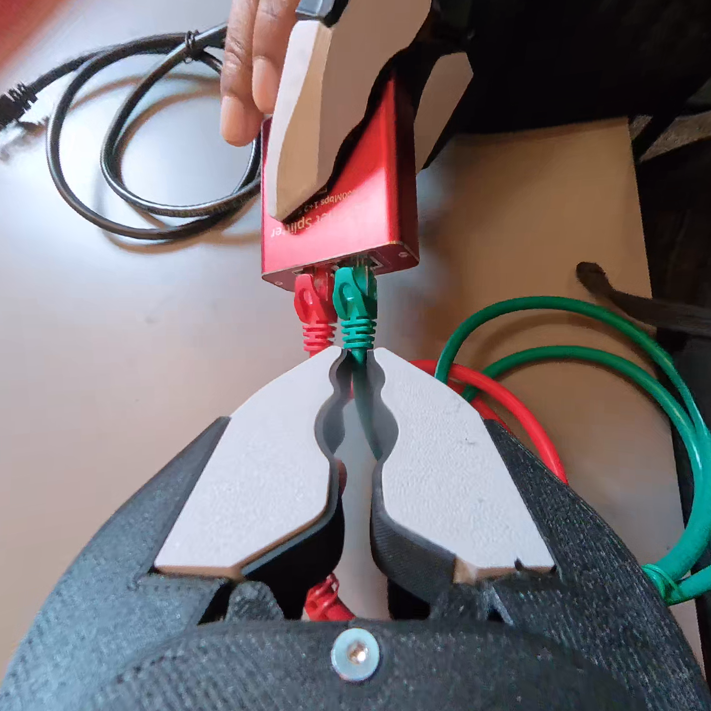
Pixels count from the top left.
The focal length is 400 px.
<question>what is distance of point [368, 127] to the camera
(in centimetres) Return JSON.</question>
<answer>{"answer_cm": 14.1}</answer>
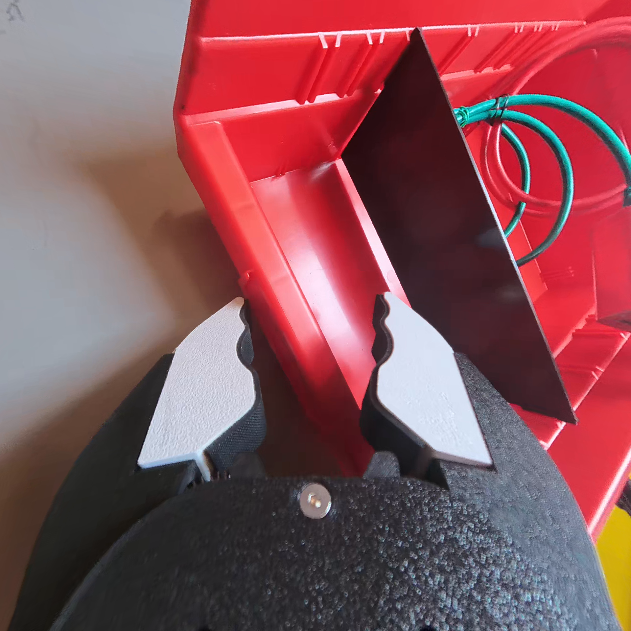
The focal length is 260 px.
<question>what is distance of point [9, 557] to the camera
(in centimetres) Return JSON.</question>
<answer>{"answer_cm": 11.0}</answer>
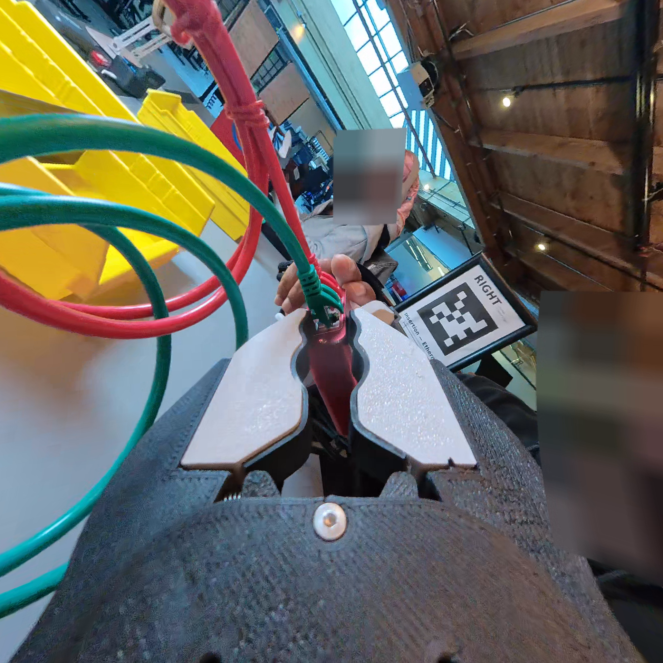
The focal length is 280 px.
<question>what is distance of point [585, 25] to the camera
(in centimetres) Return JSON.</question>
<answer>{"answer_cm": 215.1}</answer>
